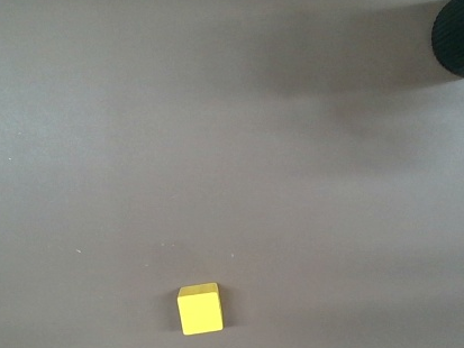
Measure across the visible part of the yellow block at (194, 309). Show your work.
Actual span ≈ 4.9 cm
Edges: (180, 311), (220, 306)
Span in the image = √((220 - 180)² + (311 - 306)²) = 40 px
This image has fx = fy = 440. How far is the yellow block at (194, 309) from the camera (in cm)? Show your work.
Distance = focal length · actual span / span in the image = 440 · 4.9 / 40 = 53.9 cm
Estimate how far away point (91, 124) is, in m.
0.54
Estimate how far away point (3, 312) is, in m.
0.58
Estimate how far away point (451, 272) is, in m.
0.57
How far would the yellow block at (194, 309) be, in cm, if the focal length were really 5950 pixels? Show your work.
Distance = focal length · actual span / span in the image = 5950 · 4.9 / 40 = 728.9 cm
